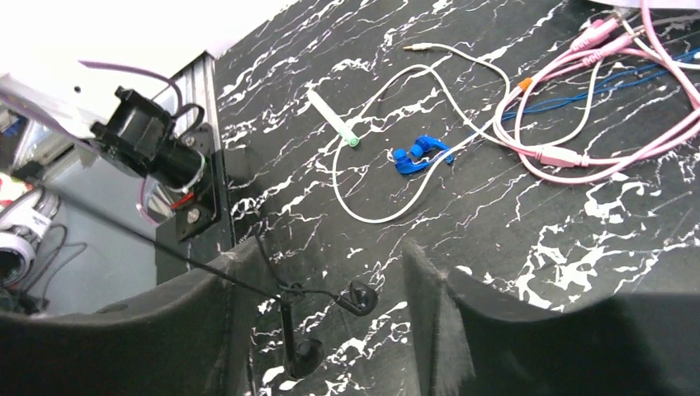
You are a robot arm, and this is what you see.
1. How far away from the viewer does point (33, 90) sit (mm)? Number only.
333
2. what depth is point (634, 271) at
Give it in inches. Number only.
9.0
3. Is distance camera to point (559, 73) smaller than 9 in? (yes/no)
No.
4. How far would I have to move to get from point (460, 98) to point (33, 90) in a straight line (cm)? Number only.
40.9
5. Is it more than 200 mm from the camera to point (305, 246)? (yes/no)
Yes.
